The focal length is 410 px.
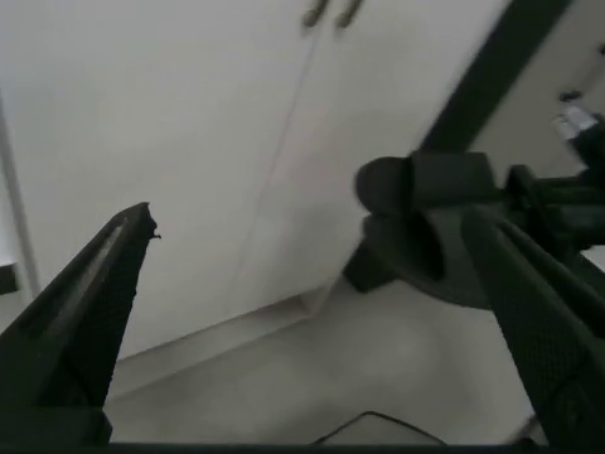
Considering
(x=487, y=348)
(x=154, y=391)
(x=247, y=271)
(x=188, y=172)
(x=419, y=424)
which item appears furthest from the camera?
(x=487, y=348)

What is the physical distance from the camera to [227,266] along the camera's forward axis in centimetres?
43.7

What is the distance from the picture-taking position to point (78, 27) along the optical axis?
0.190m

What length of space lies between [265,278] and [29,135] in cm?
33.9

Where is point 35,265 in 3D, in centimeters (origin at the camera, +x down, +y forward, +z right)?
(2.7, 26.9, -18.5)

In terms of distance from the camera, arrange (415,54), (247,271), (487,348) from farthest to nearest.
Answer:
(487,348), (247,271), (415,54)

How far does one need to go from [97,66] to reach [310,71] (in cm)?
15.7

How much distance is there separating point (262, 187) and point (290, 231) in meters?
0.100

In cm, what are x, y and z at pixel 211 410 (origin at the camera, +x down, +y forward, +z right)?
(28.7, 62.3, -14.4)

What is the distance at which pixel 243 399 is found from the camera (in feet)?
2.146

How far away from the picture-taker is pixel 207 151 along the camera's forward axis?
301 millimetres

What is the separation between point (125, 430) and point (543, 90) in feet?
2.931

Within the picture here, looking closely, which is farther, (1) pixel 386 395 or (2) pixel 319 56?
(1) pixel 386 395

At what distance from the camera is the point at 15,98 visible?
19.1 centimetres

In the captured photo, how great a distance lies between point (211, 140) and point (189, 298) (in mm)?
211

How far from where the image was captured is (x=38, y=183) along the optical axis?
0.750ft

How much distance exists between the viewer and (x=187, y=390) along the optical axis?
2.062ft

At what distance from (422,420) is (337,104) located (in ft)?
2.071

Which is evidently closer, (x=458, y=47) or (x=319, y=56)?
(x=319, y=56)

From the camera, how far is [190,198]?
0.325m

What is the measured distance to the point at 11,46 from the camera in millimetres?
176

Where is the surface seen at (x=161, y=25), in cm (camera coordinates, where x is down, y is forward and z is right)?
(-10.9, 21.6, -7.6)
